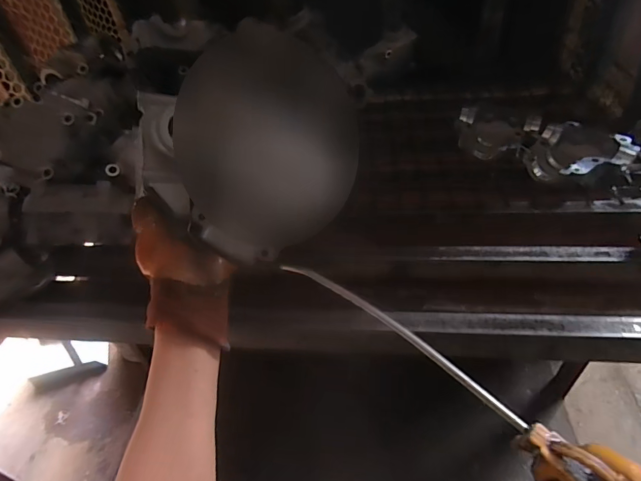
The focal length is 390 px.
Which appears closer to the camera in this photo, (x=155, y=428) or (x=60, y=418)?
(x=155, y=428)

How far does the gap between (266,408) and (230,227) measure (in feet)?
2.621

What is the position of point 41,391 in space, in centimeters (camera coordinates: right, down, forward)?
(-108.4, 58.5, 152.5)

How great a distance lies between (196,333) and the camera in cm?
33.4

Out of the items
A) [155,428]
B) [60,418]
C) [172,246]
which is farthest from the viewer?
[60,418]

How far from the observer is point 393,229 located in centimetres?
56.0

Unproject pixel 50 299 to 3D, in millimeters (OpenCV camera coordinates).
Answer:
(-436, 96, 635)

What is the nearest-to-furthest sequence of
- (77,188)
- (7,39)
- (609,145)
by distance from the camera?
(77,188), (609,145), (7,39)

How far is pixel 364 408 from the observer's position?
40.63 inches

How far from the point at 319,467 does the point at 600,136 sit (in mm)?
957

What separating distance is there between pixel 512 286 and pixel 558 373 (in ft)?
2.874

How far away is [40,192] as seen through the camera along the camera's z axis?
51.9cm

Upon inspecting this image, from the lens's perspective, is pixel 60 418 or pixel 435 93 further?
pixel 60 418

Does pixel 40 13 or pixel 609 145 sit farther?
pixel 40 13

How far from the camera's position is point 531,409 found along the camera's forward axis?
45.23 inches

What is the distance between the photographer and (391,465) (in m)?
0.977

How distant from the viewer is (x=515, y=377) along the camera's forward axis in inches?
48.23

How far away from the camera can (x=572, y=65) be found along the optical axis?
0.893m

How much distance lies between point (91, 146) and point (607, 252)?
743 mm

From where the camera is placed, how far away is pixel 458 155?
68.6 centimetres

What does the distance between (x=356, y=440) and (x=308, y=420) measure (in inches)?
5.25

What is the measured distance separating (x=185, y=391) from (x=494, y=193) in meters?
0.514

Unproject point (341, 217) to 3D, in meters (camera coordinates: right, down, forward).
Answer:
(0.031, -0.034, 0.565)
